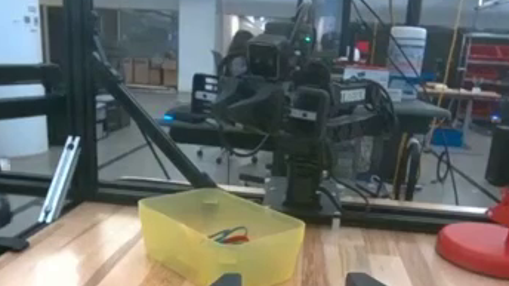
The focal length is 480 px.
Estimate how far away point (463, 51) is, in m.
4.114
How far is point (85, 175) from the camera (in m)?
0.786
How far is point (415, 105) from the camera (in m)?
1.342
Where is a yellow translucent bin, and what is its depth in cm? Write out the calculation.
Location: (185, 245)
Edges: (141, 218), (295, 260)
Size in pixels = sqrt((295 - 141)^2 + (260 - 218)^2) = 160 px
Actual size: about 19.2 cm
Distance = focal length * actual size / size in pixels = 480 * 19.2 / 160 = 57.6 cm
